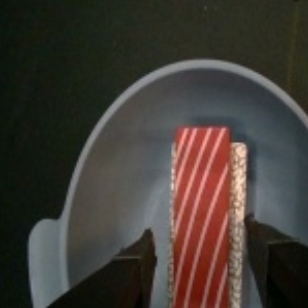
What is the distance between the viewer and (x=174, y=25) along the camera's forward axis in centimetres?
20.0

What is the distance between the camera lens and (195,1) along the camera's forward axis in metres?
0.197

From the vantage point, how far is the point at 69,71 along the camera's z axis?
0.221m

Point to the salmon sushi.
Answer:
[205, 236]

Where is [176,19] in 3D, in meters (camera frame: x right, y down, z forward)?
(0.014, -0.060, 0.200)

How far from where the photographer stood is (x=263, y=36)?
0.603 ft

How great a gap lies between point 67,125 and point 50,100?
17 millimetres

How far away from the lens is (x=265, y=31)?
0.184m

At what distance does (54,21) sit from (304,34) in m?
0.156

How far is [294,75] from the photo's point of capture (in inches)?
6.99

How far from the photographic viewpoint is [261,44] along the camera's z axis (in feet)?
0.603

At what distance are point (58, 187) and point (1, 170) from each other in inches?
1.76

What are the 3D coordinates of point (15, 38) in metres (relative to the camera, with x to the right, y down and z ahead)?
(-0.091, -0.057, 0.233)

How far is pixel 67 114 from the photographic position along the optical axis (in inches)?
8.67

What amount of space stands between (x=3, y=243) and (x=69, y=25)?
119 millimetres
